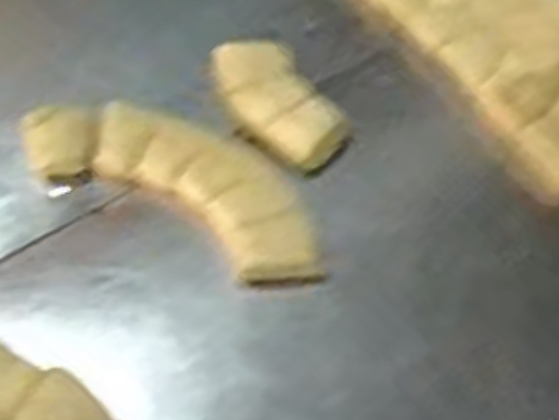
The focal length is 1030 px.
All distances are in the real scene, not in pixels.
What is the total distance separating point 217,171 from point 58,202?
0.388 ft

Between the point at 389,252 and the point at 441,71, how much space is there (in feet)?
0.626

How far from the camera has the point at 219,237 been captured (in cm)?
71.3

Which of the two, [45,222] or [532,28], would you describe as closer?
[45,222]

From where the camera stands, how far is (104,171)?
0.758 metres

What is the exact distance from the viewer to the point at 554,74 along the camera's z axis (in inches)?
31.58

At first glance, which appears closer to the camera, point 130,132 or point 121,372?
point 121,372

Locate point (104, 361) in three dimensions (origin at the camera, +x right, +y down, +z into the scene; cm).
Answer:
(-11.3, 9.8, 66.8)

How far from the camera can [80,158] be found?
760mm

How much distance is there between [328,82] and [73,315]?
0.970ft

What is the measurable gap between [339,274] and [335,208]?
0.193ft

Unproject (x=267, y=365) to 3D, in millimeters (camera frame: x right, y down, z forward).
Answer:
(-8, 102, 673)

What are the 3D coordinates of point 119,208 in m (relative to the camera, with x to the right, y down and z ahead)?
(-0.115, -0.001, 0.742)

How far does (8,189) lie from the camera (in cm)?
75.2

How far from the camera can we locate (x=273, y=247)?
2.314 ft

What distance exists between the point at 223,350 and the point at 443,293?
153 millimetres

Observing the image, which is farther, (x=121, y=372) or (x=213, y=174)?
(x=213, y=174)

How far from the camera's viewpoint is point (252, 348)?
0.678m

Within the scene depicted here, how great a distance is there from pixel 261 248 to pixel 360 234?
7.4cm

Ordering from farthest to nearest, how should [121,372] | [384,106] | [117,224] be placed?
1. [384,106]
2. [117,224]
3. [121,372]

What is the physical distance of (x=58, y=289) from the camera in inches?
27.53

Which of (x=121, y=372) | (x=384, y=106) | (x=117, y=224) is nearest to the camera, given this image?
(x=121, y=372)

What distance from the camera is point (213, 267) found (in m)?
0.704
